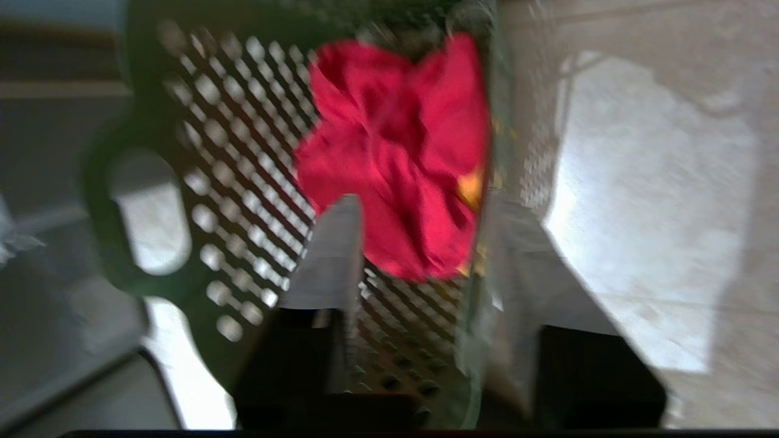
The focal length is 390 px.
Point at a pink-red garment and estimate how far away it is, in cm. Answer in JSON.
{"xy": [396, 165], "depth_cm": 35.5}
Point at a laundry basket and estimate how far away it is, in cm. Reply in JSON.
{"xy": [217, 53], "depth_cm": 35.2}
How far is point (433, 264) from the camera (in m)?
0.390
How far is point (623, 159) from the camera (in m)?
0.452
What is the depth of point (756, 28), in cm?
36.7
